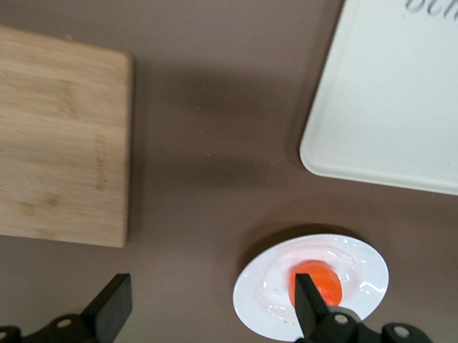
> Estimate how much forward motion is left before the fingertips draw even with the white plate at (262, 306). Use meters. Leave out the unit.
0.254
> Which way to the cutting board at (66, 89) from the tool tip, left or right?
left
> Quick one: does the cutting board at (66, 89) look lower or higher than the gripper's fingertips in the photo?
Higher.
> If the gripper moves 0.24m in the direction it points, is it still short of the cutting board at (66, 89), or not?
No.
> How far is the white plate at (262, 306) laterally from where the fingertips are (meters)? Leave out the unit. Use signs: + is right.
0.059
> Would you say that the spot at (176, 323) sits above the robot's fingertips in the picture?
No.
